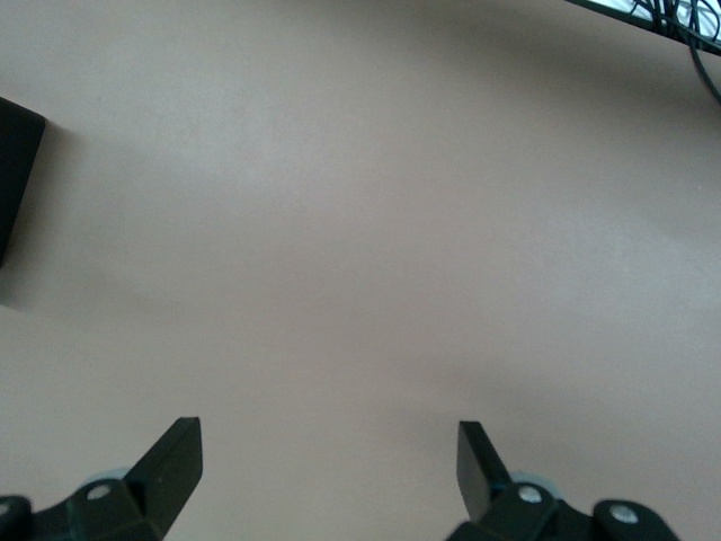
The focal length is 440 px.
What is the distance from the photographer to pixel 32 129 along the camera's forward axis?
21.26 inches

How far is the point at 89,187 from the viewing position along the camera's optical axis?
0.569m

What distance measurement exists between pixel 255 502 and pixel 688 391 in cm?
59.8

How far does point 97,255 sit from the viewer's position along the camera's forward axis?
57.6cm

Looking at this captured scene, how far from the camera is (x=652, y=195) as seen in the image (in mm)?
550

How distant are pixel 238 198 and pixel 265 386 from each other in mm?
250

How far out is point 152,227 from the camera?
57.1cm

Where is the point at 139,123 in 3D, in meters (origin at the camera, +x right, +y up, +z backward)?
(-0.291, 0.193, -0.562)

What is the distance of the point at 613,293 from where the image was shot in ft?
1.840

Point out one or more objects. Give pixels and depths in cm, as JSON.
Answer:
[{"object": "table", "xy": [326, 452], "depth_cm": 58.7}]

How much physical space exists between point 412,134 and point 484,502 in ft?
1.633

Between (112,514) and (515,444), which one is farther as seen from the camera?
(515,444)

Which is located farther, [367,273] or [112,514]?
[367,273]

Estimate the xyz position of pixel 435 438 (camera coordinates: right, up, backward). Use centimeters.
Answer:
(9.6, -22.3, -58.1)

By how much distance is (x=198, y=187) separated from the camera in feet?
1.856

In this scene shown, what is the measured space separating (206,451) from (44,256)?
340 mm

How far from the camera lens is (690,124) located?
0.543m

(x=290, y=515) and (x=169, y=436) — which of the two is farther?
(x=290, y=515)
